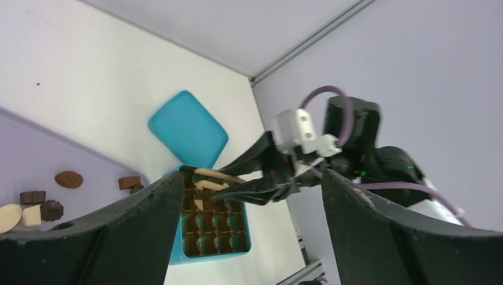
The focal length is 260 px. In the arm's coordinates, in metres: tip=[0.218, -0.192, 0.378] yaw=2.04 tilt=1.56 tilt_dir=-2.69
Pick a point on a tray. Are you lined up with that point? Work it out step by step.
Tray: pixel (39, 154)
Going straight down, the gripper lands at: (53, 272)
Gap right in the image ≈ -0.084 m
Gap up in the image ≈ 0.150 m
Image right, in the arm's axes = (cos(yaw), sin(yaw)) = (cos(2.04), sin(2.04)) = (-0.452, 0.892)
Image up, in the arm's axes = (-sin(yaw), cos(yaw)) = (-0.892, -0.452)
Move = gap right * image right + gap up * image up = -0.084 * (-0.452, 0.892) + 0.150 * (-0.892, -0.452) = (-0.096, -0.143) m
New position = tip + move = (0.218, -0.192) + (-0.096, -0.143) = (0.122, -0.335) m
Distance to move = sqrt((-0.096)^2 + (-0.143)^2) = 0.172 m
Lined up (within 0.02 m)? 0.172 >= 0.02, so no
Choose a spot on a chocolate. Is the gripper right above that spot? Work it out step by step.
Chocolate: pixel (51, 208)
Going straight down, the gripper lands at: (53, 272)
Gap right in the image ≈ -0.040 m
Gap up in the image ≈ 0.071 m
Image right, in the arm's axes = (cos(yaw), sin(yaw)) = (cos(2.04), sin(2.04)) = (-0.452, 0.892)
Image up, in the arm's axes = (-sin(yaw), cos(yaw)) = (-0.892, -0.452)
Move = gap right * image right + gap up * image up = -0.040 * (-0.452, 0.892) + 0.071 * (-0.892, -0.452) = (-0.045, -0.068) m
New position = tip + move = (0.218, -0.192) + (-0.045, -0.068) = (0.173, -0.260) m
Distance to move = sqrt((-0.045)^2 + (-0.068)^2) = 0.082 m
Lined up (within 0.02 m)? 0.082 >= 0.02, so no
